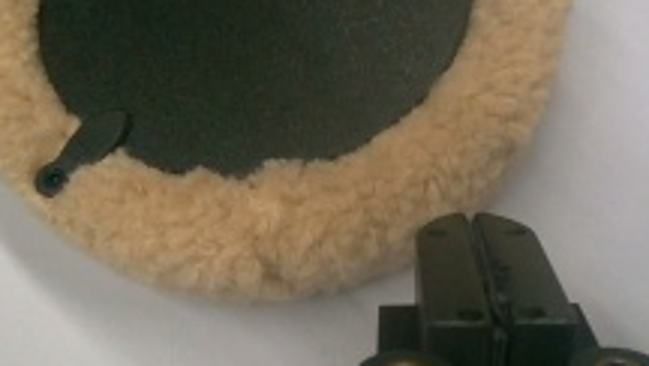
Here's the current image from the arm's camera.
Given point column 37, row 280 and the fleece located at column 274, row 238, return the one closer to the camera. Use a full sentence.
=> When point column 37, row 280 and the fleece located at column 274, row 238 are compared by distance to the camera, the closer is the fleece located at column 274, row 238.
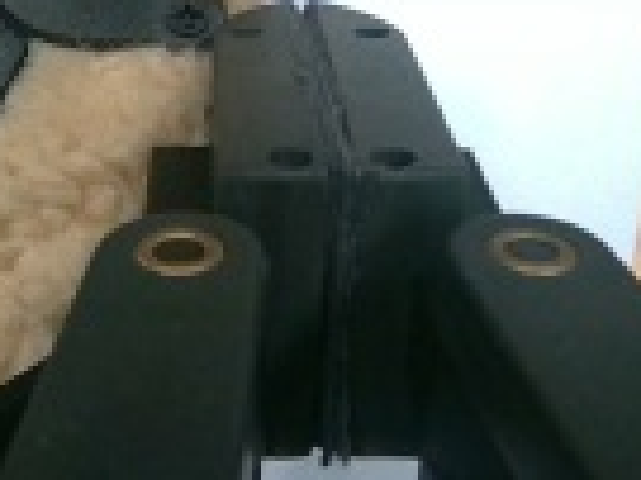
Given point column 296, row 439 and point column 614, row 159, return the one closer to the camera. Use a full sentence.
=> When point column 296, row 439 and point column 614, row 159 are compared by distance to the camera, the closer is point column 296, row 439.
